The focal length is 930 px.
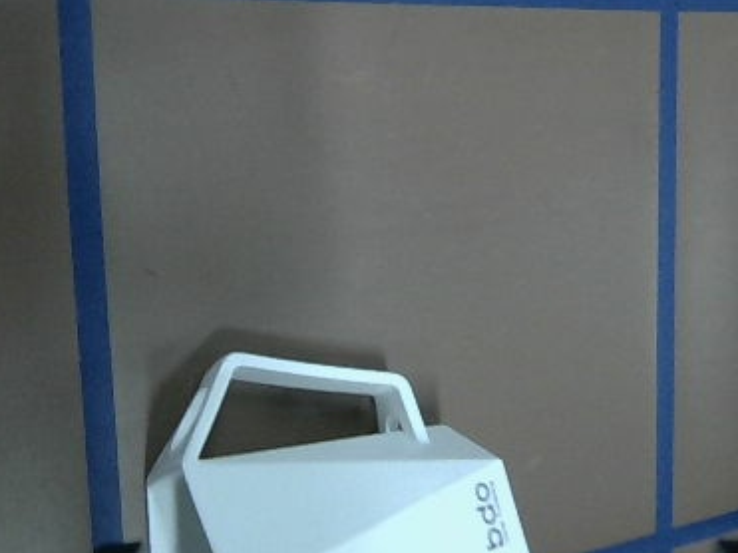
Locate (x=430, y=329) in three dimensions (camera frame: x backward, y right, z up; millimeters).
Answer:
(-364, 24, -20)

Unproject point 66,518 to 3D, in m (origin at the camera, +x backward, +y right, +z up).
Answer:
(-0.317, -0.101, -0.081)

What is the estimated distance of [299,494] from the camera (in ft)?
0.98

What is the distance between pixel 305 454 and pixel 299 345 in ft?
0.14

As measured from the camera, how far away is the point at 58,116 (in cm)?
28.8

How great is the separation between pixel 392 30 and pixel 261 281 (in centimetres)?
10.1

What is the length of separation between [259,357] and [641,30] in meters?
0.20

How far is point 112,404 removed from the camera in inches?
12.41

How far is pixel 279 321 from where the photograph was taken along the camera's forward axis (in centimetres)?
33.5

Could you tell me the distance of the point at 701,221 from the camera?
0.41 m

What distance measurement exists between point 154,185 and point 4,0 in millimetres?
72

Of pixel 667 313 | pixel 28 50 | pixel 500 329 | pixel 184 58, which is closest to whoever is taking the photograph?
pixel 28 50

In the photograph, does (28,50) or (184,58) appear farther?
(184,58)

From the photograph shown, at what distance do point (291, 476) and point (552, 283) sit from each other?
0.14 meters

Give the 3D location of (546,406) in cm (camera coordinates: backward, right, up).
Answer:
(-39.6, 7.5, -5.5)

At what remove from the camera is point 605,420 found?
412mm

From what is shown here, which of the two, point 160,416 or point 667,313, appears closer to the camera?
point 160,416

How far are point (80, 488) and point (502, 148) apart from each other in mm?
196

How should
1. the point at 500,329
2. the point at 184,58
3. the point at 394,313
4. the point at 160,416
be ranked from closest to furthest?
the point at 184,58, the point at 160,416, the point at 394,313, the point at 500,329

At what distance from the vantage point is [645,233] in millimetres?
400

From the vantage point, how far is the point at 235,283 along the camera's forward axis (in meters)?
0.33

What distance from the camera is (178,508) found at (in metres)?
0.30

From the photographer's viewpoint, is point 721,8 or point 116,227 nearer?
point 116,227
